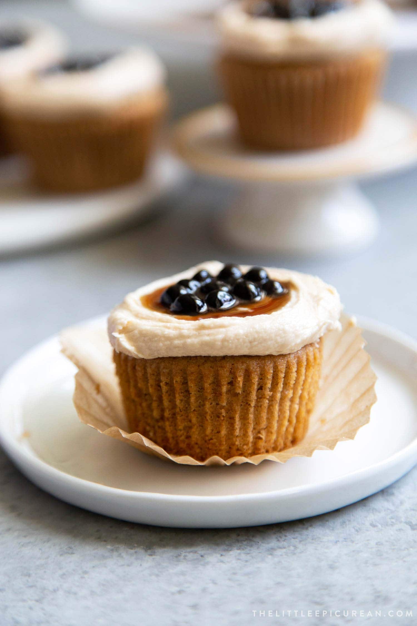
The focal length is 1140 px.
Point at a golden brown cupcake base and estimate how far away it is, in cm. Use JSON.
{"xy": [220, 401], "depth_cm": 35.7}
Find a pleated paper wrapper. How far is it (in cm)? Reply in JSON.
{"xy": [325, 415], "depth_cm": 38.3}
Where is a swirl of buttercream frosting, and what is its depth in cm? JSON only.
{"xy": [226, 330], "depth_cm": 34.6}
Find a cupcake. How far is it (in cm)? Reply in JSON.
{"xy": [222, 359], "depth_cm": 35.1}
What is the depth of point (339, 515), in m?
0.347
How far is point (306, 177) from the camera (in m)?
0.513
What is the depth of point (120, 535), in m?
0.343
